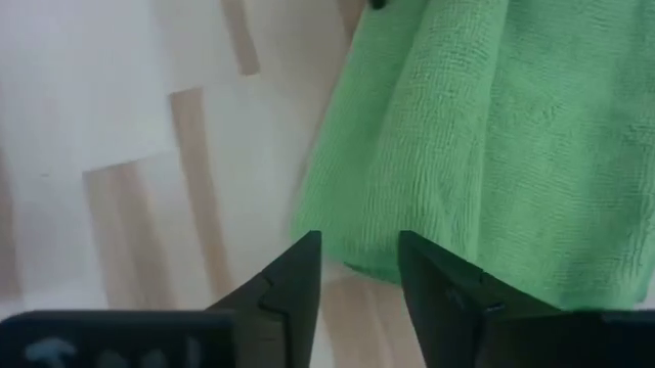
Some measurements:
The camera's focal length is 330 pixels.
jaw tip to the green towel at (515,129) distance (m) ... 0.096
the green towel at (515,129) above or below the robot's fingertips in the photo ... above
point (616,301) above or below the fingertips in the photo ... below
